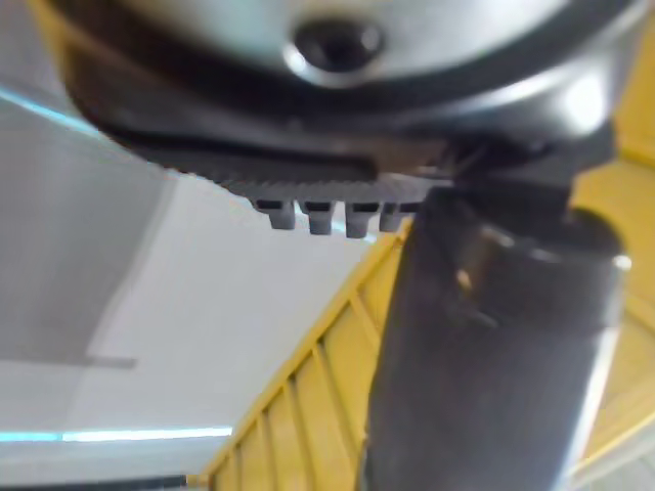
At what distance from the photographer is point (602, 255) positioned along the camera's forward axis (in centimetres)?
4.1

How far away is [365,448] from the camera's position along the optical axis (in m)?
0.07

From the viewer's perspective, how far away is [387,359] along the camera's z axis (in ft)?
0.21

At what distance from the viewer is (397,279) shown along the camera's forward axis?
0.06 m

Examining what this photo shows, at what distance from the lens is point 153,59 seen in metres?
0.04

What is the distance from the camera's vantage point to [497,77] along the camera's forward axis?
0.132 feet

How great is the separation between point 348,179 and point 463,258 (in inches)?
1.05

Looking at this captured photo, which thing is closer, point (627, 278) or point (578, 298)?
point (578, 298)

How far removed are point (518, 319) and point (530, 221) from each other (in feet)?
0.05

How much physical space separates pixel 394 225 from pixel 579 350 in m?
0.08

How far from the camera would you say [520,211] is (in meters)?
0.05

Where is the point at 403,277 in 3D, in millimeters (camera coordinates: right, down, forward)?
(12, 3, 58)

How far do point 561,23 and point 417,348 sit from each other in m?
0.05

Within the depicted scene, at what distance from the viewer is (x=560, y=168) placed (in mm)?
48

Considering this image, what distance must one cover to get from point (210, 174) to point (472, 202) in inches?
1.92

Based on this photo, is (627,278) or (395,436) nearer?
(395,436)

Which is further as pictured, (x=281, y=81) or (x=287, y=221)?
(x=287, y=221)

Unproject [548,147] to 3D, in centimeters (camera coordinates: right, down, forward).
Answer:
(3.2, -1.8, 4.7)

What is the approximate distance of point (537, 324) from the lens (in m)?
0.04

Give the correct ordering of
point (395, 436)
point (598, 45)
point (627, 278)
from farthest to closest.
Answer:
point (627, 278), point (395, 436), point (598, 45)

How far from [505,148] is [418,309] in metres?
0.03

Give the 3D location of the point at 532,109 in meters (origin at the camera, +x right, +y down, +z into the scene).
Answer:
(0.027, -0.021, 0.042)

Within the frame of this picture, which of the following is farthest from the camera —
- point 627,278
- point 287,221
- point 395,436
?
point 627,278
